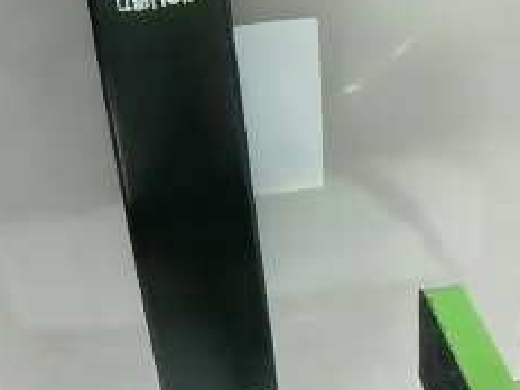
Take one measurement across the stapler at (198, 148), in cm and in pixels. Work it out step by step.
Physical size ≈ 2.7 cm
Endpoints: (116, 160), (247, 142)
Size in pixels = √((247 − 116)² + (160 − 142)²) = 132 px
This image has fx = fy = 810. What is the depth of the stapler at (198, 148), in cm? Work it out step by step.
Depth = focal length × physical size / size in pixels = 810 × 2.7 / 132 = 16.6 cm
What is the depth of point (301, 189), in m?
0.222
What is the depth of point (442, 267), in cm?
23.7
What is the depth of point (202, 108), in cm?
16.4
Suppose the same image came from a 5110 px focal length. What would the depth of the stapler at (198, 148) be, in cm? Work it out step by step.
Depth = focal length × physical size / size in pixels = 5110 × 2.7 / 132 = 104.5 cm
